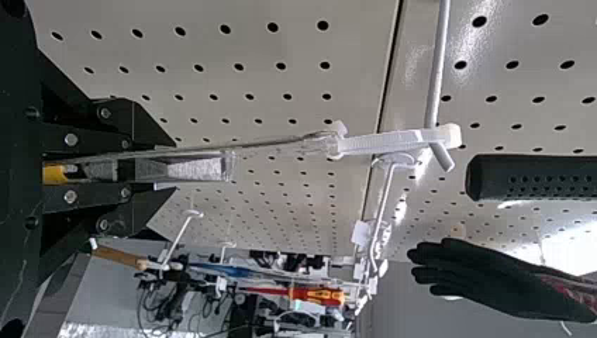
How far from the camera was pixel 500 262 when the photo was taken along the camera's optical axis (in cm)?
34.7

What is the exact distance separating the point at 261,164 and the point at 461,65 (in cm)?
20.0

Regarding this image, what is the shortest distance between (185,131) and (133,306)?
7.274 ft

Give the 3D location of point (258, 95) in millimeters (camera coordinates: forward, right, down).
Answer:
(228, -30, -54)

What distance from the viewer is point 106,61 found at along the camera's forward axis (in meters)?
0.214

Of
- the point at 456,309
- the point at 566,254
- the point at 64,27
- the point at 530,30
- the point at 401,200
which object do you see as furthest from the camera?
the point at 456,309

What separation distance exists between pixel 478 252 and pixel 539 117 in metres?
0.203

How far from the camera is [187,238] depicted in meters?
0.625

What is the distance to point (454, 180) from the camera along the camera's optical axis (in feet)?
0.992

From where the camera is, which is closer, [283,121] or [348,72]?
[348,72]

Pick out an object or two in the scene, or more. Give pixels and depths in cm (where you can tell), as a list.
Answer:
- white hook (438, 69): 15.1 cm
- packaged pliers (196, 168)

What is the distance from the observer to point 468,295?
0.392m

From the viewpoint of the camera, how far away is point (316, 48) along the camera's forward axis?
0.611 feet

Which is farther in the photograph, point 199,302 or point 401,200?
point 199,302

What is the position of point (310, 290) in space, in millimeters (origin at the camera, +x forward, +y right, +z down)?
(560, 21, 227)

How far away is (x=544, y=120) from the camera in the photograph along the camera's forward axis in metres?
0.215

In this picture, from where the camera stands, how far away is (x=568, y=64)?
175 millimetres

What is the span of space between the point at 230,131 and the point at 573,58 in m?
0.241
